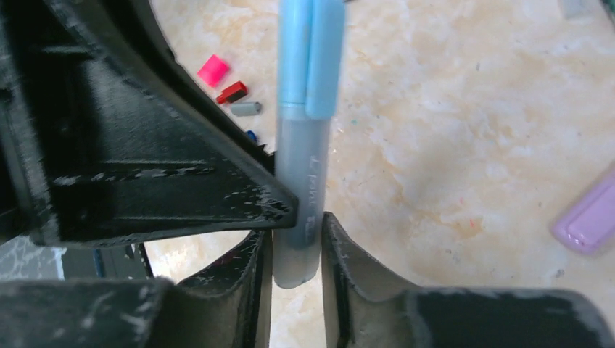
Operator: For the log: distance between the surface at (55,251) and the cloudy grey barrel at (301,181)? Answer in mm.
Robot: 424
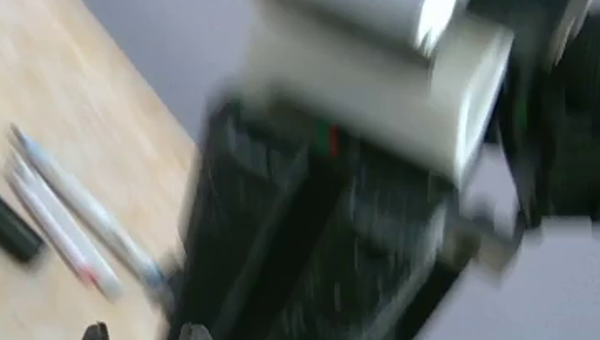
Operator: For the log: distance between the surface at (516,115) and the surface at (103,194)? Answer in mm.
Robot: 333
